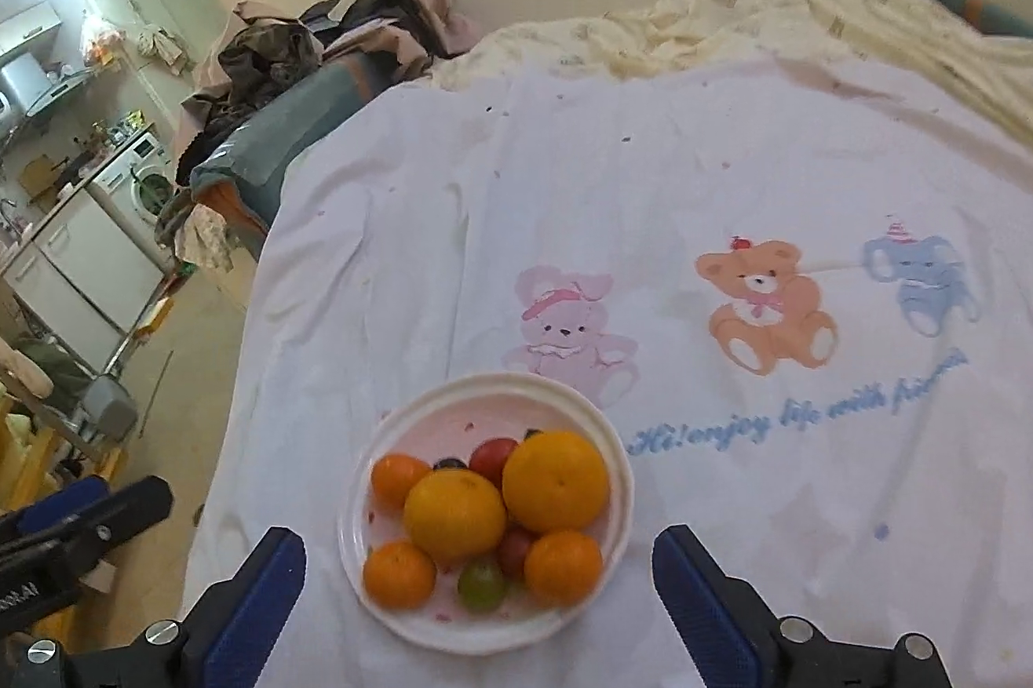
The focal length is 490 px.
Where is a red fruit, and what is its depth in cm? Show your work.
Position in the image: (517, 539)
Edge pixels: (506, 575), (522, 528)
Size in pixels = √((522 - 506)² + (575 - 528)²) = 50 px
Real size ≈ 3.0 cm
Depth = focal length · real size / size in pixels = 490 · 3.0 / 50 = 29.4 cm
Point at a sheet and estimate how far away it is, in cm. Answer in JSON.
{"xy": [870, 305], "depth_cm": 27.8}
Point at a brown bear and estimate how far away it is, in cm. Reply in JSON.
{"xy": [774, 316], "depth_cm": 31.4}
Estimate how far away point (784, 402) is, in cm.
27.8
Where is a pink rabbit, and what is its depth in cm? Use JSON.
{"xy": [569, 348], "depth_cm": 37.7}
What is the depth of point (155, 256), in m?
2.209
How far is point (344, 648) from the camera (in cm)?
28.3
